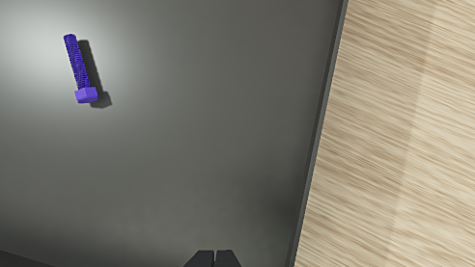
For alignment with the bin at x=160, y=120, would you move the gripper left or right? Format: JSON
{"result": "left"}
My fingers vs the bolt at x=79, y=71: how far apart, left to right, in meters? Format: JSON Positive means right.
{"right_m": -0.098}
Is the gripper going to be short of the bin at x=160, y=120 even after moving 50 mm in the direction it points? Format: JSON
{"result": true}
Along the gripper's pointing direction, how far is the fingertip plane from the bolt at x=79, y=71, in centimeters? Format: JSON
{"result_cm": 10.6}
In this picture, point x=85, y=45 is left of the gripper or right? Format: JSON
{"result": "left"}
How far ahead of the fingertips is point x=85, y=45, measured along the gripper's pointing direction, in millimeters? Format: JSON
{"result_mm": 122}
